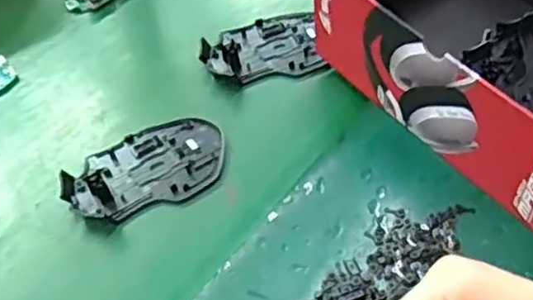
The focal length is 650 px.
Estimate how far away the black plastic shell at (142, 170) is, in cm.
46.7
